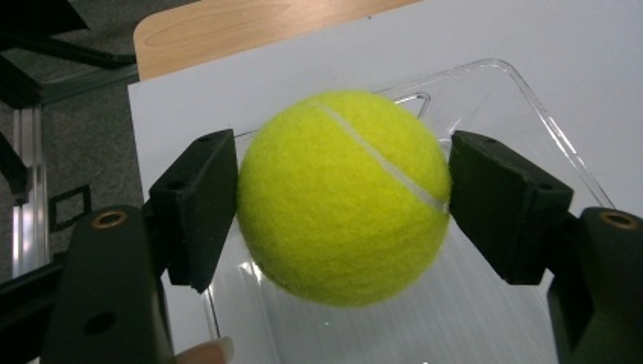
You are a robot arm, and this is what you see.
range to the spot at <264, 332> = 182 millimeters
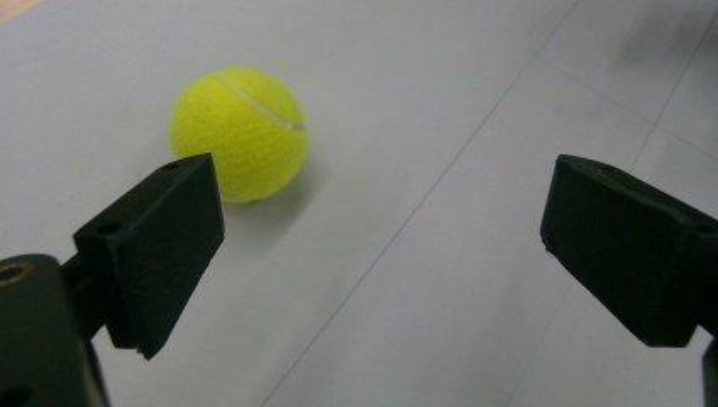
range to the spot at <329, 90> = 243 millimeters
